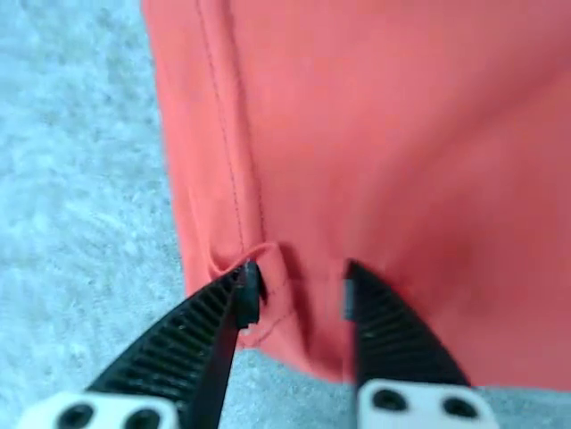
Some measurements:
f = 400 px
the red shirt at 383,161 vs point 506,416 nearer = The red shirt at 383,161.
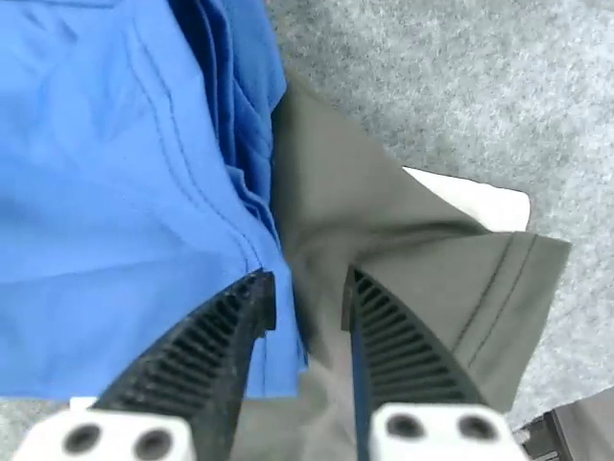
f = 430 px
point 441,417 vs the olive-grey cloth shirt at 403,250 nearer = Point 441,417.
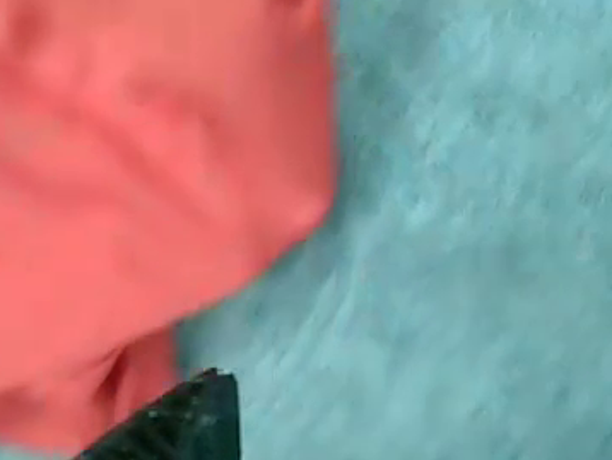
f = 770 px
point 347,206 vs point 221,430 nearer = Point 221,430.
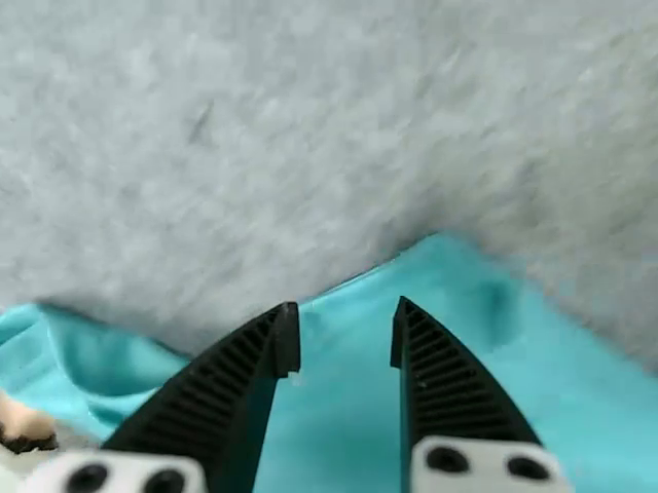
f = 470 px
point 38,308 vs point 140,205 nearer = Point 140,205.
